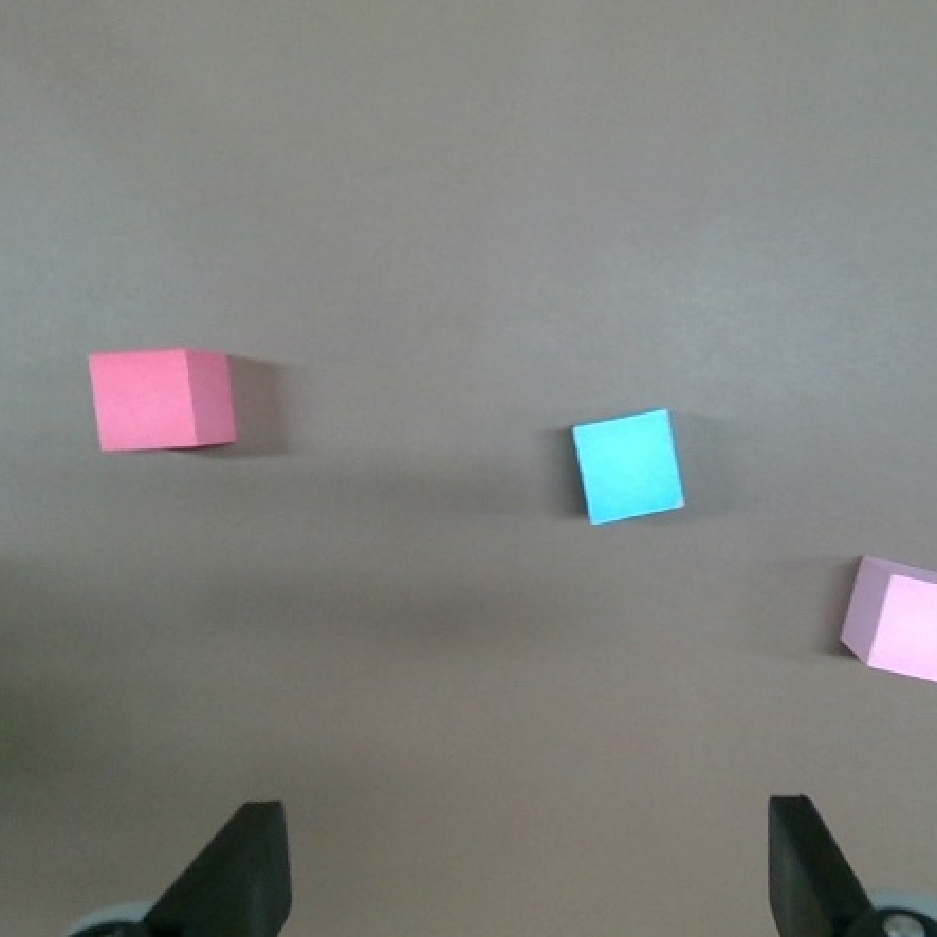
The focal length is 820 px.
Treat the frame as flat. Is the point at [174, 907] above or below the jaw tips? below
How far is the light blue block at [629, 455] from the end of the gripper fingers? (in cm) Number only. 34.7
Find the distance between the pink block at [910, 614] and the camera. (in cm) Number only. 51.0
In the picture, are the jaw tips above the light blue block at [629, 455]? no
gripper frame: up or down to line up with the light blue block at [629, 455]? up
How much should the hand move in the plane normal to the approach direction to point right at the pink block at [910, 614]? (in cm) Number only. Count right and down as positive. [21.7, 4.5]
